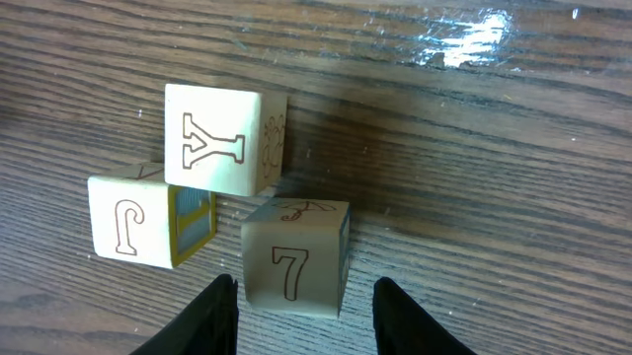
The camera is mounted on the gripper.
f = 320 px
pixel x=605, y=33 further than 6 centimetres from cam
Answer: yes
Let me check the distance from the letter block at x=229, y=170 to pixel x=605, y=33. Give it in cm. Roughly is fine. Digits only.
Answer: 12
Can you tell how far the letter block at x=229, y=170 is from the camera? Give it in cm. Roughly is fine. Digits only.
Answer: 9
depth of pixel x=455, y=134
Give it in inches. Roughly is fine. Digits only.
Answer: 4
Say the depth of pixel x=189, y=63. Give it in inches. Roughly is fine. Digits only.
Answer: 5
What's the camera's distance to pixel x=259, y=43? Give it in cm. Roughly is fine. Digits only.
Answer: 11
